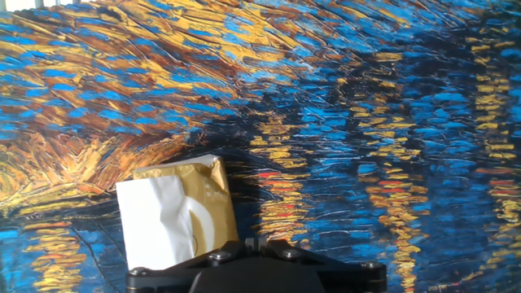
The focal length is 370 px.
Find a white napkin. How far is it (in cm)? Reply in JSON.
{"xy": [156, 222], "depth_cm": 34.1}
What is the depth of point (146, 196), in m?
0.34
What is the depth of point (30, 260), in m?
0.40
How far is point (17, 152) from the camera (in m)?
0.40
